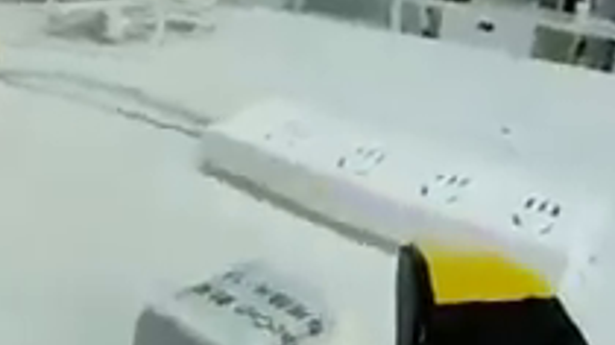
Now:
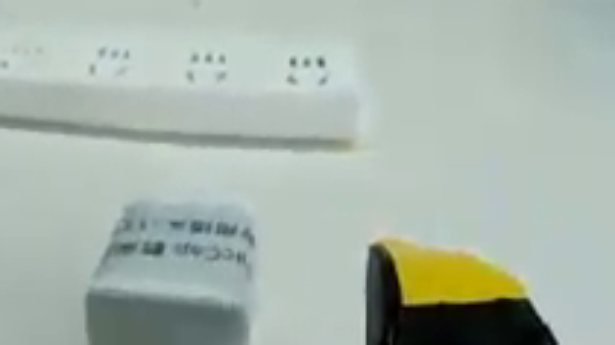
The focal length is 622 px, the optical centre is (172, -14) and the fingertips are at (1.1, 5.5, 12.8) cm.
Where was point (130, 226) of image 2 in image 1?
[227, 277]
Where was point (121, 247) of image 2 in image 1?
[201, 287]
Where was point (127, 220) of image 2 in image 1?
[231, 273]
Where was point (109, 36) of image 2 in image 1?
[379, 138]
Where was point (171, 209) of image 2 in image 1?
[272, 277]
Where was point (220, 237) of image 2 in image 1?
[286, 315]
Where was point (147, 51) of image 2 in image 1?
[401, 159]
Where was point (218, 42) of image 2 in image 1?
[471, 167]
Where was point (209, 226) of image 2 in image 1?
[287, 303]
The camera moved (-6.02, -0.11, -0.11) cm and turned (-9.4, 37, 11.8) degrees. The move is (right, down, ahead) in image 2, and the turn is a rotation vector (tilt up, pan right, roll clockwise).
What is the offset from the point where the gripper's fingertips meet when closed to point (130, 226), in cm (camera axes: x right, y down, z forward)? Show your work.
In image 1: (227, 277)
Lens distortion: large, but it mostly cancels out here
With the camera's turn undone = (227, 277) rotated by (9.4, -37, -11.8) degrees = (-144, 214)
Parallax in x = -144 - 130 = -274 px
Pixels from centre = -144 - 172 = -316 px
Depth = (focal length * move right - pixels from centre * move ahead) / parallax = (622 * (-6.02) - (-316) * (-0.11)) / (-274) = (-3744.44 - 34.76) / (-274) = -3779.2 / (-274) = 13.8 cm
Right of the camera ~ -1.0 cm
Down from the camera ~ 5.6 cm
Offset = (right, down, depth) - fingertips = (-1.0, 5.6, 13.8) - (1.1, 5.5, 12.8) = (-2.1, 0.1, 1.0) cm
Between the fingers? maybe
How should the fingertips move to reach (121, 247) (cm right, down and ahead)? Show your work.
In image 1: (201, 287)
Lens distortion: large, but it mostly cancels out here
With the camera's turn undone = (201, 287) rotated by (9.4, -37, -11.8) degrees = (-172, 236)
Parallax in x = -172 - 121 = -293 px
Pixels from centre = -172 - 172 = -344 px
Depth = (focal length * move right - pixels from centre * move ahead) / parallax = (622 * (-6.02) - (-344) * (-0.11)) / (-293) = (-3744.44 - 37.84) / (-293) = -3782.28 / (-293) = 12.9 cm
Right of the camera ~ -1.1 cm
Down from the camera ~ 5.8 cm
Offset = (right, down, depth) - fingertips = (-1.1, 5.8, 12.9) - (1.1, 5.5, 12.8) = (-2.2, 0.3, 0.1) cm
Between the fingers? maybe
